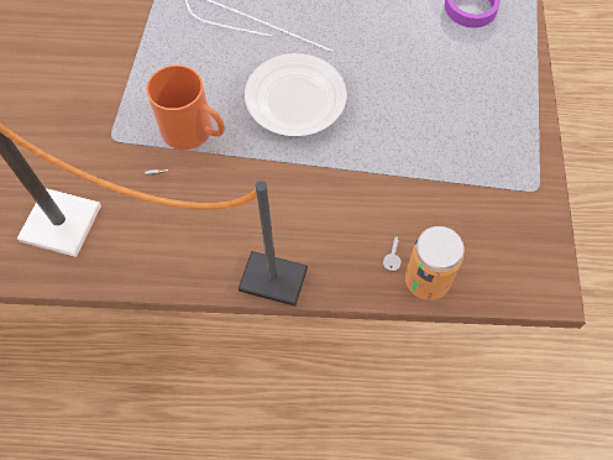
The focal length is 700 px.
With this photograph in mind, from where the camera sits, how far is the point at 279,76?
1.15m

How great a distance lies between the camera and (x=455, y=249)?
35.26 inches

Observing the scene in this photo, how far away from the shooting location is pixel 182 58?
3.860 ft

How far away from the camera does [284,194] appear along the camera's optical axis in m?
1.06

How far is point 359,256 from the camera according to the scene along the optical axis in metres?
1.02

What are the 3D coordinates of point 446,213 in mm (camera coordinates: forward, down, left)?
(1049, -26, -214)

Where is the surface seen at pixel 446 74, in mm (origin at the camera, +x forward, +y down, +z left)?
(1161, -263, -238)

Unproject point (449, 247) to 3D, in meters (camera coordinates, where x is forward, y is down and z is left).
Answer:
(0.896, 0.023, -0.186)

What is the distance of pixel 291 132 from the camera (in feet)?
3.57

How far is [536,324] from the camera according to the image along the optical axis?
38.91 inches

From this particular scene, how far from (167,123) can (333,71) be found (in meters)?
0.29

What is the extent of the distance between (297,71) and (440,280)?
0.45 m

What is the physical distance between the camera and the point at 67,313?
1790 mm

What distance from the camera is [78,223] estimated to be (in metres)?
1.03

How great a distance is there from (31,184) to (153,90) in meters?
0.23
